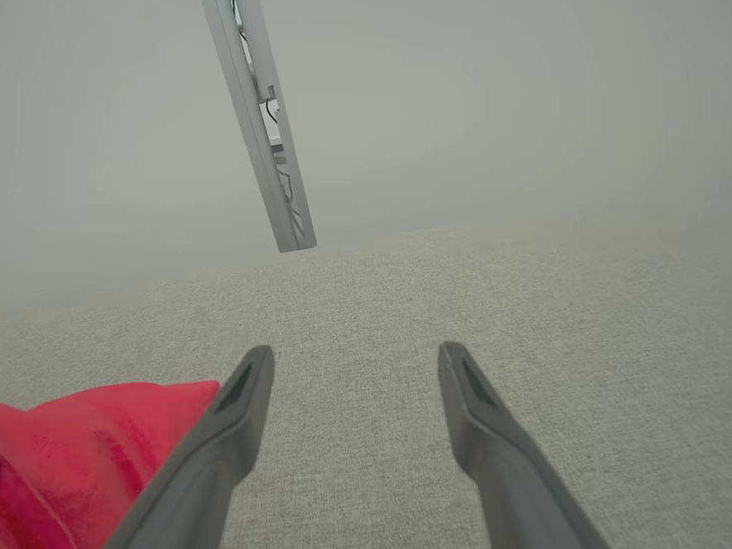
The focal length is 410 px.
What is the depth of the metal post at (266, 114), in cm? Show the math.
Actual size ≈ 7.2 cm
Endpoints: (239, 123), (284, 110)
Size in pixels = √((284 - 239)² + (123 - 110)²) = 47 px
Distance = focal length × actual size / size in pixels = 410 × 7.2 / 47 = 62.8 cm
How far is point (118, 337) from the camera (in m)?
0.317
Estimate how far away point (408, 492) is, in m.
0.175
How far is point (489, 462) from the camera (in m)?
0.075
